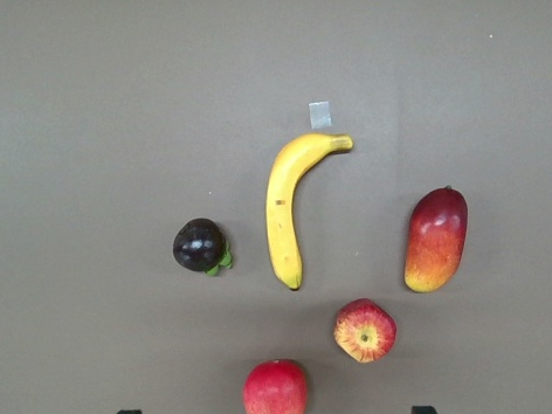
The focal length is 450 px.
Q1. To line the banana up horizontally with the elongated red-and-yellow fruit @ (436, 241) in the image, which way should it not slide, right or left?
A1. Left.

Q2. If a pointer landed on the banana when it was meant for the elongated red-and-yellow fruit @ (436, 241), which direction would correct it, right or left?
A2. Right.

